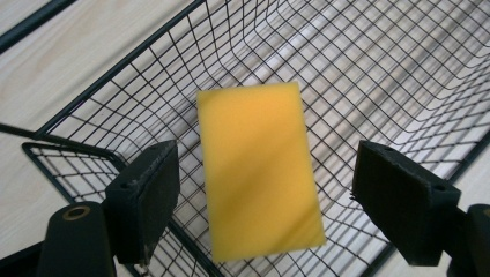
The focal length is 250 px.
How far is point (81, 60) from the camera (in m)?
0.199
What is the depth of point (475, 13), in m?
0.211
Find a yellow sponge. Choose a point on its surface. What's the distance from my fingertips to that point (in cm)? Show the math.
Where the fingertips would meet: at (266, 155), depth: about 11.4 cm
Yellow sponge: at (260, 170), depth: about 15.5 cm
Ahead = object depth - fingertip depth = 15.5 - 11.4 = 4.1 cm
Right of the fingertips: about 0.0 cm
Down from the fingertips: about 1.2 cm
Distance = sqrt(ahead^2 + right^2 + down^2) = sqrt(4.1^2 + 0.0^2 + 1.2^2) = 4.3 cm
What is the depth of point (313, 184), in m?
0.155
